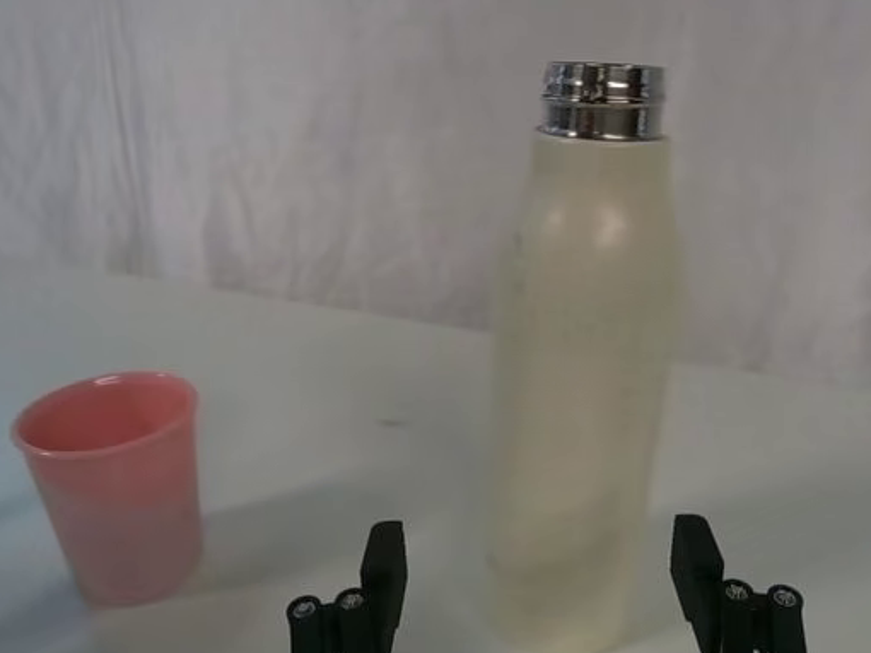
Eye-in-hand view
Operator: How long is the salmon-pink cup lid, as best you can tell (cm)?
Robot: Approximately 10.0 cm
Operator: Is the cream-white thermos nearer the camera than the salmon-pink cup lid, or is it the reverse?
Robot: The cream-white thermos
